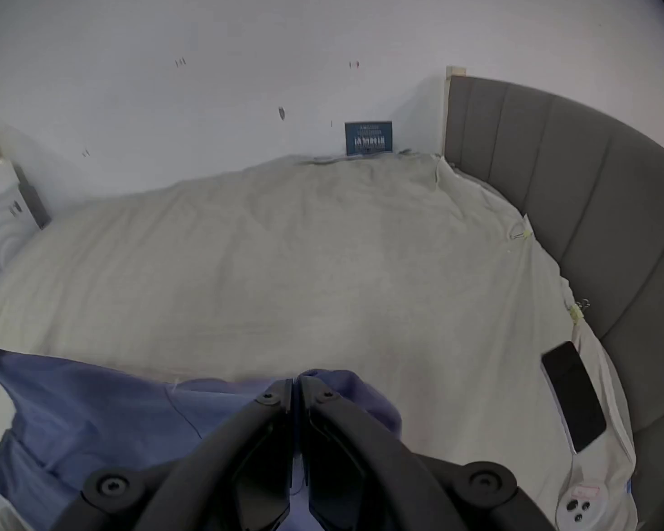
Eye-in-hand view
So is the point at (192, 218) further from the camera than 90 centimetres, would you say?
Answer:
no
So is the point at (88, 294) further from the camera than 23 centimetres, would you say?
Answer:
yes
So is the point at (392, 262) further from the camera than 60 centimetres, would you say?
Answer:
no
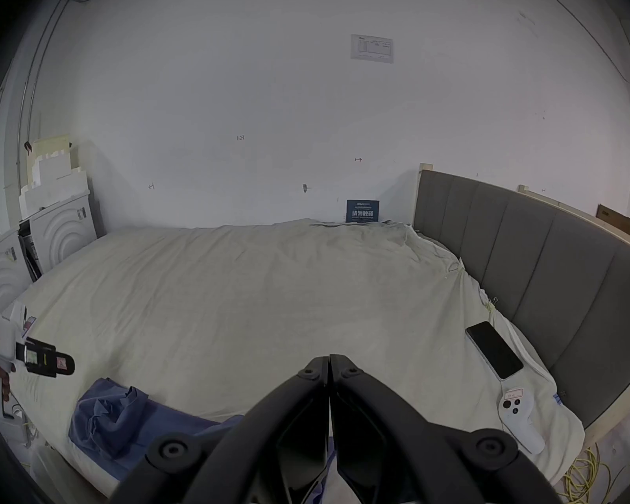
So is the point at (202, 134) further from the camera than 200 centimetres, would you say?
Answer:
no
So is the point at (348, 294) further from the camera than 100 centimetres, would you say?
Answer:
no
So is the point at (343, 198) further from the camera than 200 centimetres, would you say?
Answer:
no
